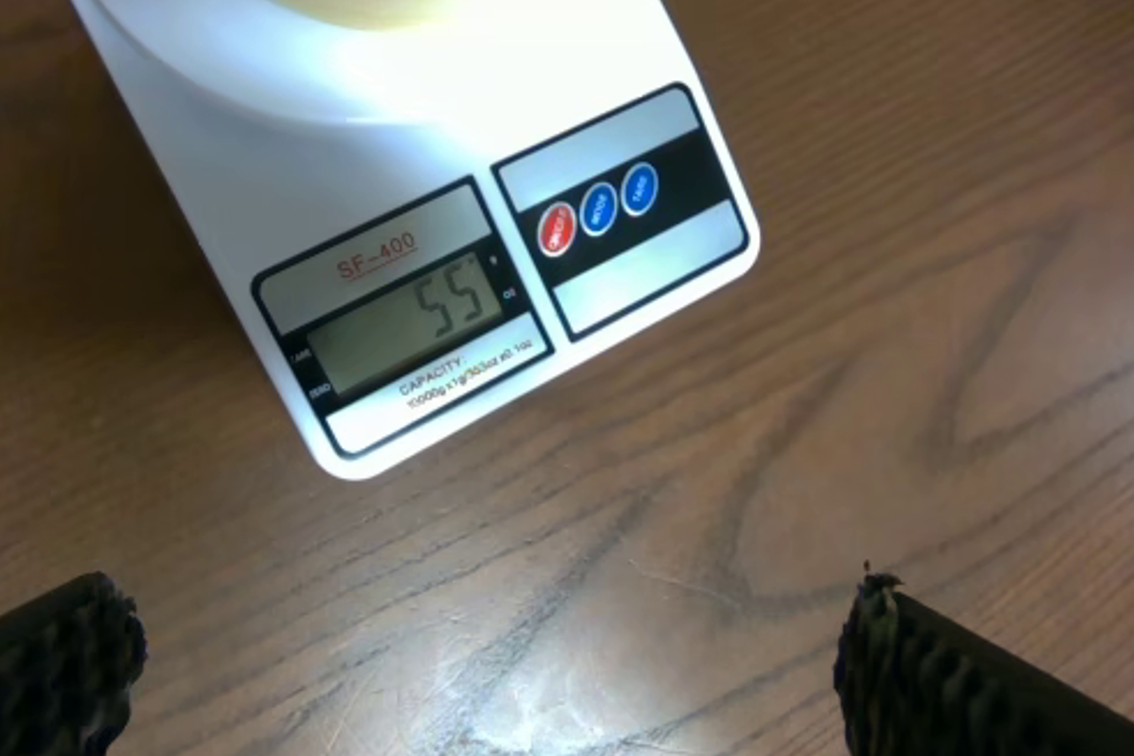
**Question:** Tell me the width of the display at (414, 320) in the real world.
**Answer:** 19 mm

